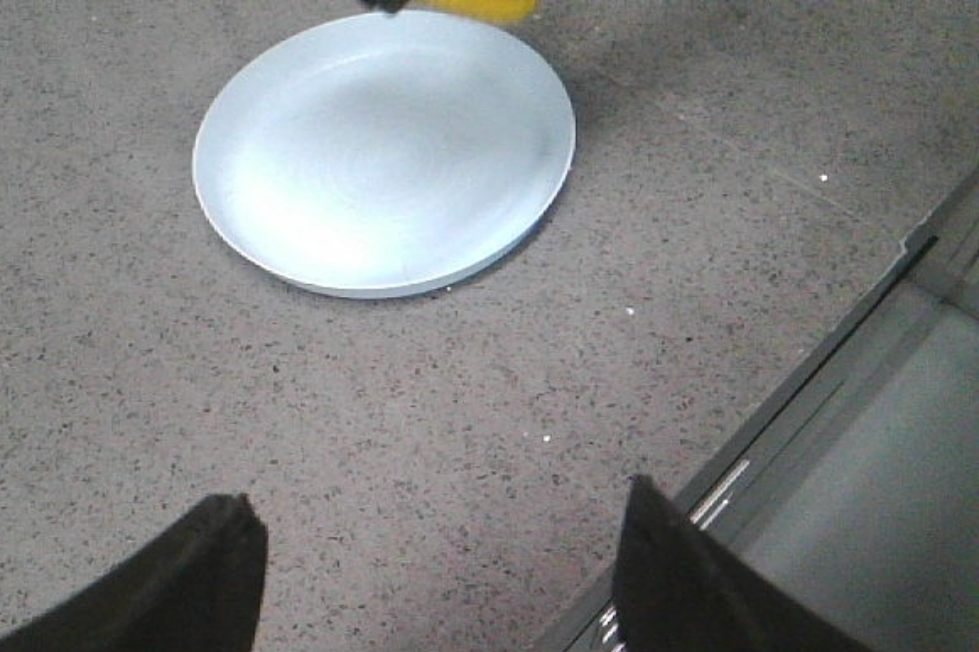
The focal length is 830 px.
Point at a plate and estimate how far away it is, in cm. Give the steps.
Pixel: (384, 152)
Edge pixels: (194, 154), (571, 154)
Apparent span = 571 - 194 = 377 px
Actual span ≈ 18.1 cm
Distance = focal length · actual span / apparent span = 830 · 18.1 / 377 = 39.8 cm
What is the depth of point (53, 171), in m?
0.434
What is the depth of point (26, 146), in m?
0.446
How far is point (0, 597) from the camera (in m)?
0.317
